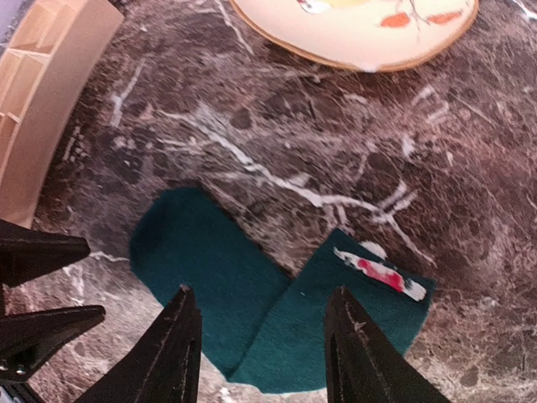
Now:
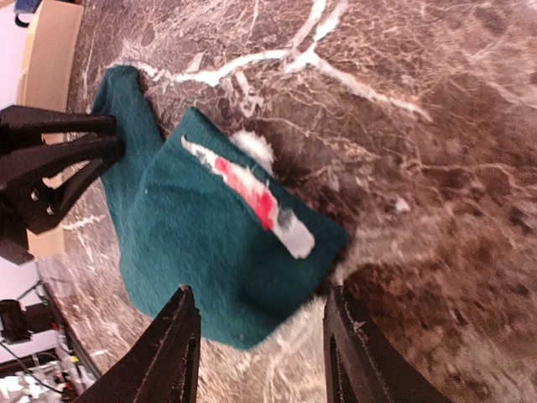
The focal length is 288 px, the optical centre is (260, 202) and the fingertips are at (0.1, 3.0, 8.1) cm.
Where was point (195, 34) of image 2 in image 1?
[303, 155]
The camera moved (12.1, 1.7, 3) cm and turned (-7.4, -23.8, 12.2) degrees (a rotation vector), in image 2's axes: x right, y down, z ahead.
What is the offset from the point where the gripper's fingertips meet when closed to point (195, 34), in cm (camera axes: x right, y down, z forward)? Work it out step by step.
In image 1: (303, 155)
Lens distortion: large, but it mostly cancels out here
Without the rotation = (303, 155) rotated by (7.4, 23.8, -12.2) degrees = (427, 80)
Disparity in x = 427 − 195 = 232 px
Pixels from centre = 427 − 260 = 167 px
Depth = (focal length × move right − pixels from centre × move ahead) ÷ disparity = (288 × 12.1 − 167 × 3) ÷ 232 = (3484.8 − 501) ÷ 232 = 2983.8 ÷ 232 = 12.9 cm
Right of the camera ≈ -3.3 cm
Down from the camera ≈ -8.7 cm
From the fingertips = (right, down, depth) − fingertips = (-3.3, -8.7, 12.9) − (0.1, 3.0, 8.1) = (-3.4, -11.7, 4.8) cm
Between the fingers? no
